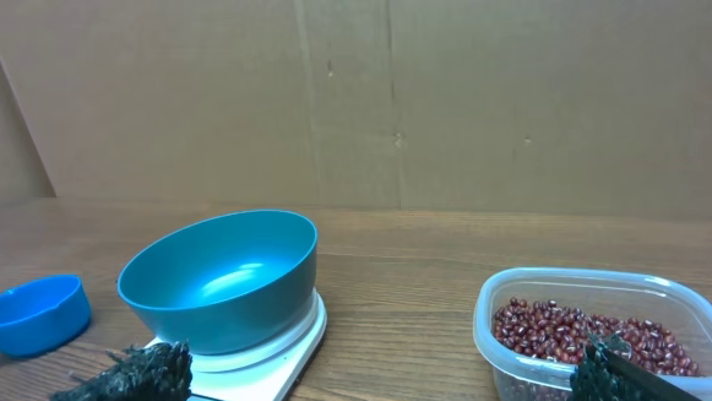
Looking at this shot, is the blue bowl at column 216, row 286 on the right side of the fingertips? no
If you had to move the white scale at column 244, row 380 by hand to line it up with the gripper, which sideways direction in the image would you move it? right
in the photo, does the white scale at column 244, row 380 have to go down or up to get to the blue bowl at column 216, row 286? up
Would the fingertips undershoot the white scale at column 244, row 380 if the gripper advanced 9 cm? yes
